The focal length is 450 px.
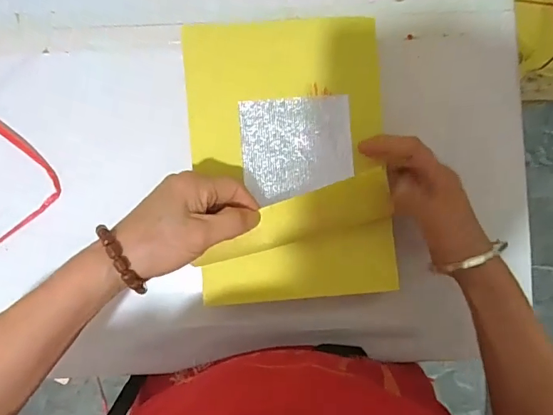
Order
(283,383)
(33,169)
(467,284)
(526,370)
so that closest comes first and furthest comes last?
(283,383) → (526,370) → (467,284) → (33,169)

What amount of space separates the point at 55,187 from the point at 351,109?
280 mm

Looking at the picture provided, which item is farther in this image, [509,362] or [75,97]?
[75,97]

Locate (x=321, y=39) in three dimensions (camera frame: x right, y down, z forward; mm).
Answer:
(37, -138, 370)

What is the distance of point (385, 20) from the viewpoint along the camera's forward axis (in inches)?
16.91

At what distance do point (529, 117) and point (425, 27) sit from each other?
3.521 ft

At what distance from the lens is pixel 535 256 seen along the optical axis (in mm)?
1375

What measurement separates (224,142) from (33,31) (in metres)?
0.227

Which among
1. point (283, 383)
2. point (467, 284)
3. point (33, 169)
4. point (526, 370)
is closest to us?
point (283, 383)

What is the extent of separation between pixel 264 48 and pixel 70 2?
21.0 centimetres

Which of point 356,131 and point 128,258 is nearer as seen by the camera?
point 128,258

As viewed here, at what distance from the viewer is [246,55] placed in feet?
1.216

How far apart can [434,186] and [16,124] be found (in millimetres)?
380

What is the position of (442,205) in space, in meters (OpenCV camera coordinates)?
(0.123, -0.002, 0.334)

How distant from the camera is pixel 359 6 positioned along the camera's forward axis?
17.06 inches

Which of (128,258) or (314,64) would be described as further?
(314,64)

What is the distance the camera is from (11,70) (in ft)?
1.406

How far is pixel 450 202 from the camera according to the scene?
1.097 feet

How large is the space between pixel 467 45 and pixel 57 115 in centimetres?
39.9

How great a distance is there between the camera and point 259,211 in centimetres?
33.6

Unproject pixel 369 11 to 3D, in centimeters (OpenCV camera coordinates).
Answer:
(8.9, -18.7, 43.1)

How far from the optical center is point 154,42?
444mm

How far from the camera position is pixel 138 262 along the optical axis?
11.17 inches
